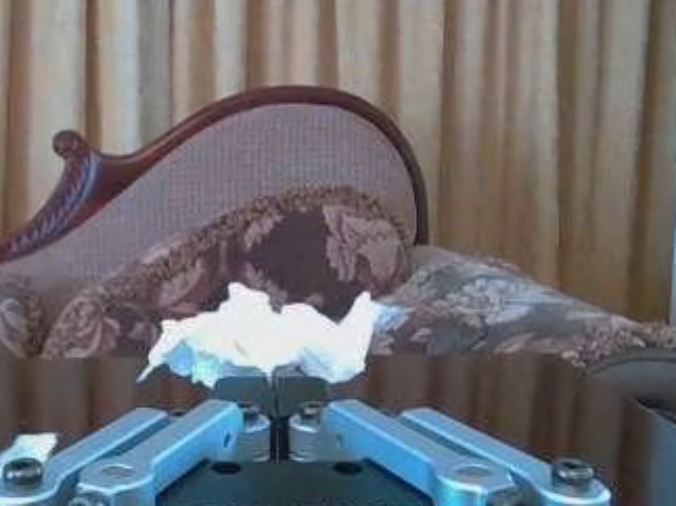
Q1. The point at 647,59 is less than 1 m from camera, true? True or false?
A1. False.

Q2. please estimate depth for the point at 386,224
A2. 1.67 m.

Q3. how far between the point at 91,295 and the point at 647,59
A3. 1.90 m.

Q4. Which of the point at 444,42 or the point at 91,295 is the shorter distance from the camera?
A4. The point at 91,295.

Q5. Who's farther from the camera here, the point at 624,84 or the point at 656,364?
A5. The point at 624,84.

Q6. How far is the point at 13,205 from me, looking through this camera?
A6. 2.24 m.

